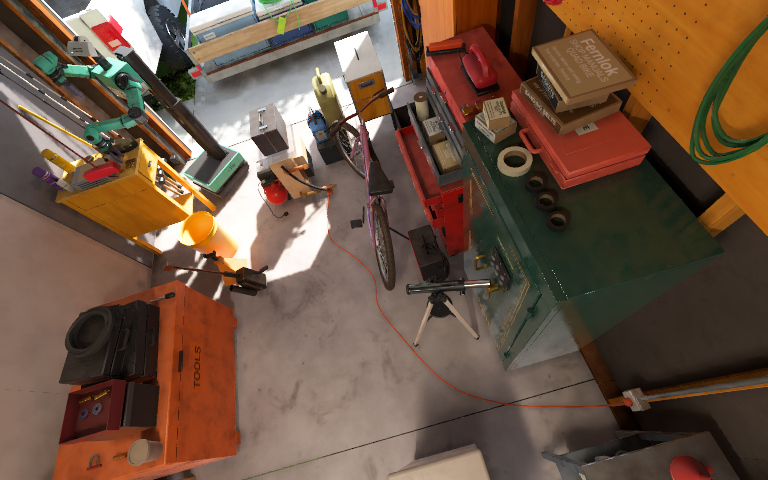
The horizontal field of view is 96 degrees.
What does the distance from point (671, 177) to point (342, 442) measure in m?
2.17

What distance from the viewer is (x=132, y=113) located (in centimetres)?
225.6

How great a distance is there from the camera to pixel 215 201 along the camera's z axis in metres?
3.38

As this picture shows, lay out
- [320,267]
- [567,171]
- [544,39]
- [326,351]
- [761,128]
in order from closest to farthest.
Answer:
[761,128], [567,171], [544,39], [326,351], [320,267]

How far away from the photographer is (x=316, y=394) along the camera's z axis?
7.702ft

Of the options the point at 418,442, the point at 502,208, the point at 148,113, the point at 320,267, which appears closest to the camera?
the point at 502,208

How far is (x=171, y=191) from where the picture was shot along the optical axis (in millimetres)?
3333

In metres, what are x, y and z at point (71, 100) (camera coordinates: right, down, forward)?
(-2.539, -1.133, 2.825)

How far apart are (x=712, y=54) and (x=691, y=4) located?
127 millimetres

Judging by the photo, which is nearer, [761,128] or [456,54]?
[761,128]

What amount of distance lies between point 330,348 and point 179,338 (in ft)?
3.11

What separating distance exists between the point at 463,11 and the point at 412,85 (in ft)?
6.20

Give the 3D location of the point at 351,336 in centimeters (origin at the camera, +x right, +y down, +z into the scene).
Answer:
(-23.2, 68.9, 248.4)

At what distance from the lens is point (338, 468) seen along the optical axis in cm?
211.9

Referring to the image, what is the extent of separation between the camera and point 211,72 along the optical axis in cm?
397.0

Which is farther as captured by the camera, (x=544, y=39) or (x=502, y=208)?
(x=544, y=39)

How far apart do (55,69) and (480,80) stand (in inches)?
99.09

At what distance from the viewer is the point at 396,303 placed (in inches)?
99.57

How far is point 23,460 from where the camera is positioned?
1.82 metres

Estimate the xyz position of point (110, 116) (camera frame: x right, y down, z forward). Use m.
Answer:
(-2.545, -1.149, 3.236)

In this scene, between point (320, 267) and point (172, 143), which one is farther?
point (172, 143)

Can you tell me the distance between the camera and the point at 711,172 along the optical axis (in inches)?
34.83

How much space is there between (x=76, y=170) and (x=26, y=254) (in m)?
0.63
